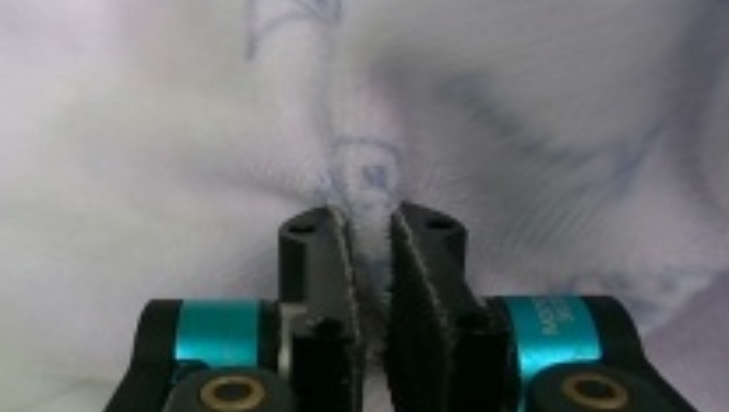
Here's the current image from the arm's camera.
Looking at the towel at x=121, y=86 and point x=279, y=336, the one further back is the towel at x=121, y=86.
